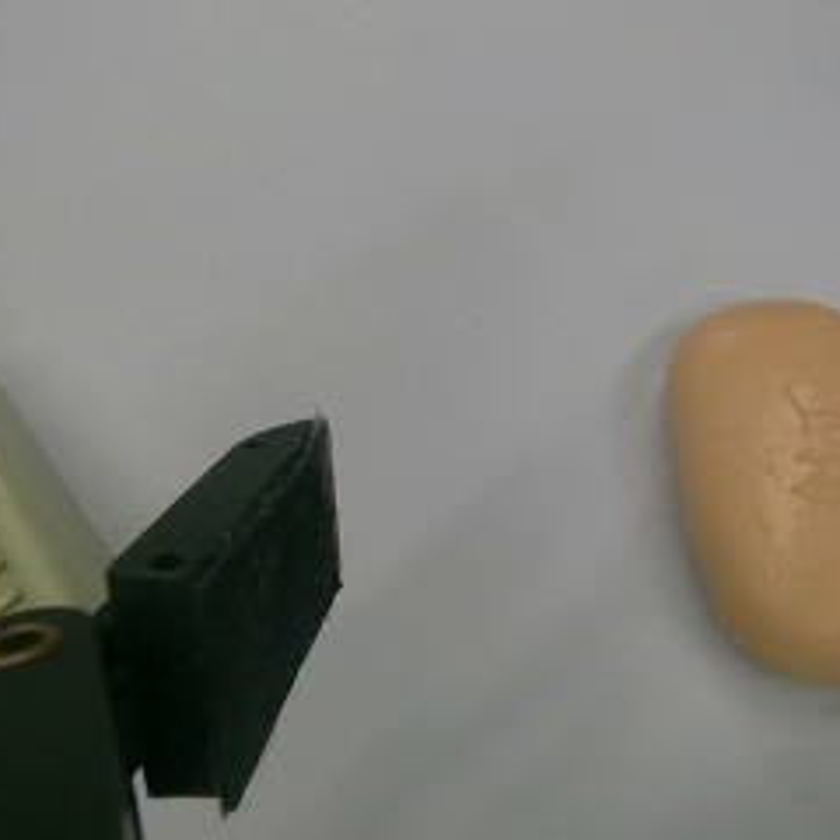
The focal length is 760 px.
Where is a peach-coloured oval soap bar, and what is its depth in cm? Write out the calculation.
Location: (785, 383)
Opposite edges: (786, 301), (802, 672)
Apparent size = sqrt((802 - 786)^2 + (672 - 301)^2) = 371 px
Physical size ≈ 8.8 cm
Depth = focal length * physical size / apparent size = 760 * 8.8 / 371 = 18.0 cm
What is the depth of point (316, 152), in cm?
24.5
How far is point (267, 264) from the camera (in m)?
0.224
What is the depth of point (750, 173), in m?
0.235
